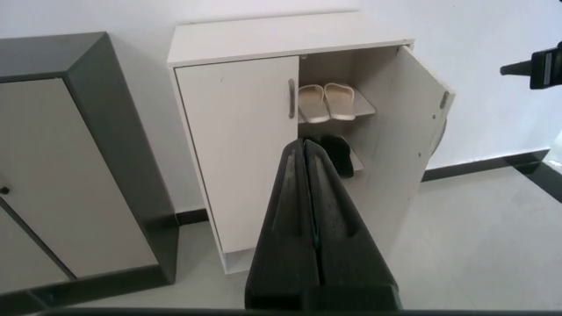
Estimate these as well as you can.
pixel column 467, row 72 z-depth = 45 inches.
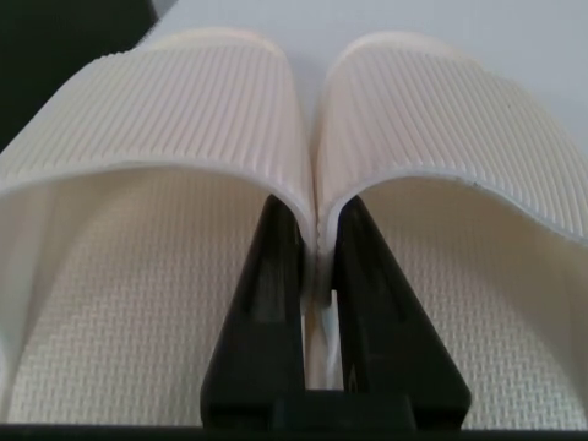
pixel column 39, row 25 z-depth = 18 inches.
